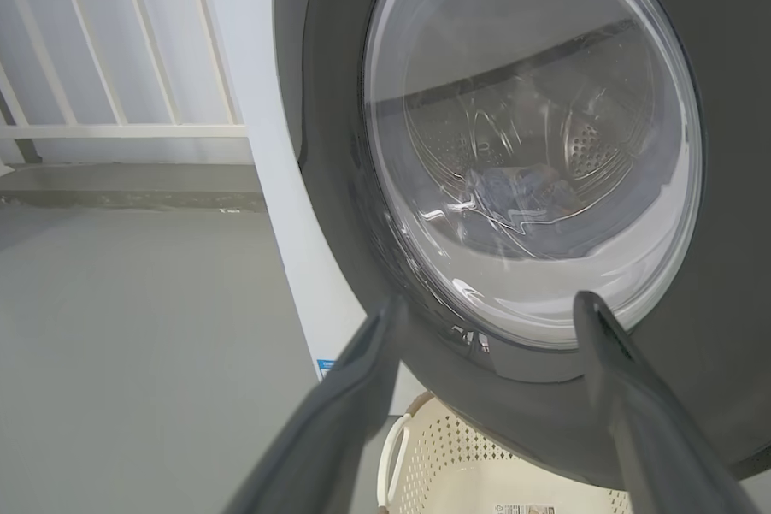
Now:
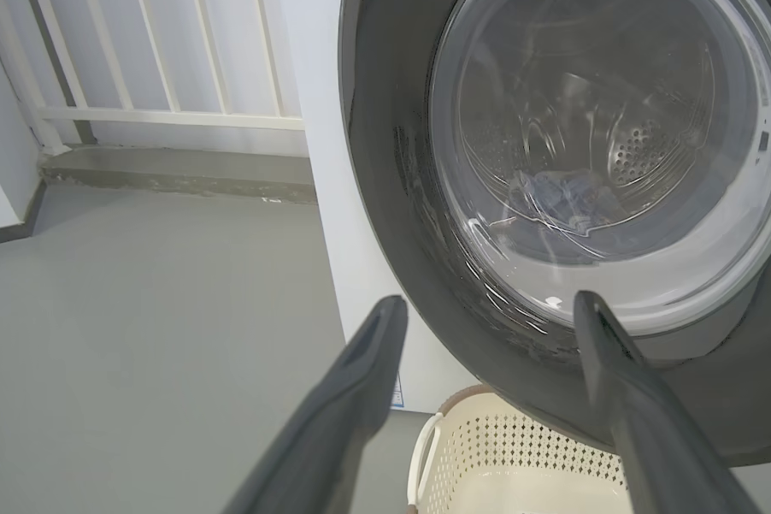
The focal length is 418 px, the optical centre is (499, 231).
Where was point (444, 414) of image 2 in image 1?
[412, 415]
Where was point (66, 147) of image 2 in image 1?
[8, 168]
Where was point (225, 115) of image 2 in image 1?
[175, 125]
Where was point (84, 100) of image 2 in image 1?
[24, 118]
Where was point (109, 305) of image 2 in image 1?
[63, 330]
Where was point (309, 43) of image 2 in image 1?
[244, 48]
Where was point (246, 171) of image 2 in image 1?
[201, 182]
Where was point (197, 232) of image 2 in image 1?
[152, 248]
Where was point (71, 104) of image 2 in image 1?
[10, 123]
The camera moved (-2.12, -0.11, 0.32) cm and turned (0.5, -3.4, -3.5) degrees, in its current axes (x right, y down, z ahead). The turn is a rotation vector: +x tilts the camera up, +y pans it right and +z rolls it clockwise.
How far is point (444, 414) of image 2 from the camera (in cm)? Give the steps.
Match in image 1: (412, 415)
Lens distortion: small
With the camera's turn undone = (412, 415) rotated by (-0.5, 3.4, 3.5) degrees = (426, 412)
Parallax in x = 426 - 444 = -18 px
Pixels from centre = 426 - 499 = -73 px
Depth = (focal length · move right - pixels from centre · move ahead) / parallax = (418 · (-2.12) - (-73) · 0.32) / (-18) = (-886.16 - (-23.36)) / (-18) = -862.8 / (-18) = 47.9 cm
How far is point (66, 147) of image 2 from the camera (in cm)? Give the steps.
Match in image 1: (8, 168)
Lens distortion: too large to triangulate
Estimated depth ≈ 118.6 cm
